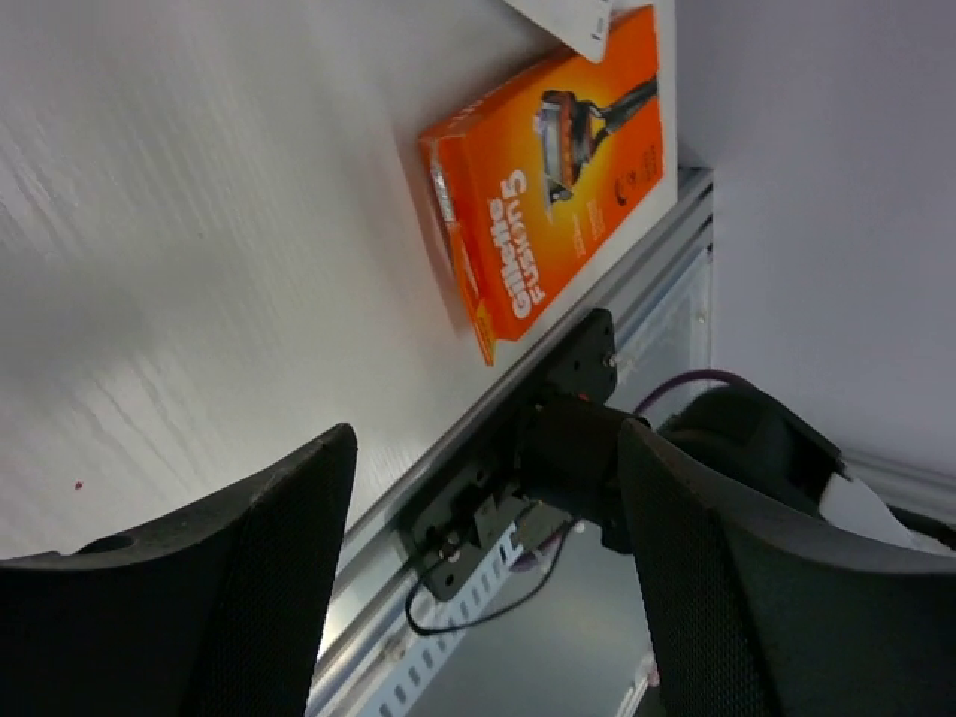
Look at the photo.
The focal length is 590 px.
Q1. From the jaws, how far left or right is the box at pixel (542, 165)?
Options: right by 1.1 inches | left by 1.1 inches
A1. right by 1.1 inches

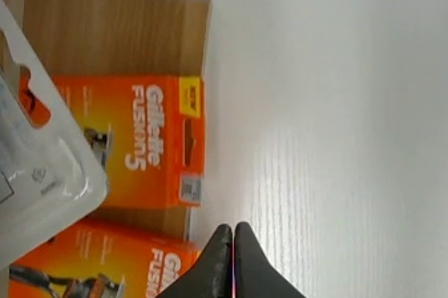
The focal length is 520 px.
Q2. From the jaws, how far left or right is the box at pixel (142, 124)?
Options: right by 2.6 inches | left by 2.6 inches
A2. left by 2.6 inches

